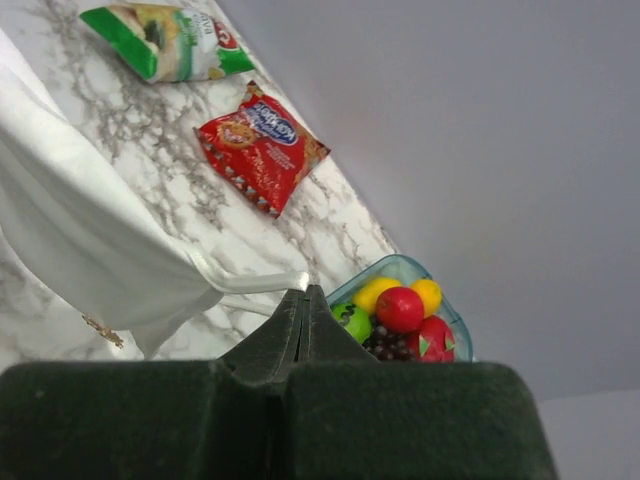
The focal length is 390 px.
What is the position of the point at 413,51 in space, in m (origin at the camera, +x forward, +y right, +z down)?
(0.664, 0.155, -0.324)

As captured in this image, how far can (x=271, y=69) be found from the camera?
0.904m

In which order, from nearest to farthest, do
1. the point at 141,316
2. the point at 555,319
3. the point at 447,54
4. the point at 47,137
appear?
the point at 47,137 < the point at 141,316 < the point at 447,54 < the point at 555,319

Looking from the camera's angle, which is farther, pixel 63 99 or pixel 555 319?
pixel 555 319

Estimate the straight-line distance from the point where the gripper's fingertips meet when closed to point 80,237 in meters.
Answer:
0.144

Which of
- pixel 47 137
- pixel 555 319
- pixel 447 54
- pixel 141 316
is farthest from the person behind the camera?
pixel 555 319

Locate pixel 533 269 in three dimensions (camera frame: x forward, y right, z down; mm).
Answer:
(675, 365, 47)

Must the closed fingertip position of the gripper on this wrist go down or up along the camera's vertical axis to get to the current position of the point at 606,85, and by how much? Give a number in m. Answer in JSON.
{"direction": "up", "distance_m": 0.225}

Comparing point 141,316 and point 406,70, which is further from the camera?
point 406,70

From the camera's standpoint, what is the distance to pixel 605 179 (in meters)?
0.551

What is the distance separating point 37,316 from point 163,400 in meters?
0.582

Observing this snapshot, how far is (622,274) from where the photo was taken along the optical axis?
58.5cm

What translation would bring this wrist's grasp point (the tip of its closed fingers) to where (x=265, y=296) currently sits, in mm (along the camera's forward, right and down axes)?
(506, -89, 71)

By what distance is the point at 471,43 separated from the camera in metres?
0.599

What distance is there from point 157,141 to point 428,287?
0.542 m

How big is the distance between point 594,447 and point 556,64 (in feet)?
1.850

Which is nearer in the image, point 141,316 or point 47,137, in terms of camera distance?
point 47,137

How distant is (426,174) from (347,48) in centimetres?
28.5

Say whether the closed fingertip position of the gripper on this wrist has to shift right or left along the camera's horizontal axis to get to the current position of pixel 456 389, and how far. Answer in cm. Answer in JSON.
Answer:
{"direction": "right", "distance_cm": 1.7}

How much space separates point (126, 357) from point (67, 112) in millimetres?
412

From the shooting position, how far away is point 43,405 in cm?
3.2

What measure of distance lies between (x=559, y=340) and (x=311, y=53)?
0.730m

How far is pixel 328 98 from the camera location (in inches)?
32.59

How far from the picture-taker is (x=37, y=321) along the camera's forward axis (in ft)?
1.606

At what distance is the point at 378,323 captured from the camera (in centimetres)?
66.3

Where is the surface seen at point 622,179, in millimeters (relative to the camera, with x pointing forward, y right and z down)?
(538, 416, -87)

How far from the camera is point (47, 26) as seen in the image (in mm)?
682
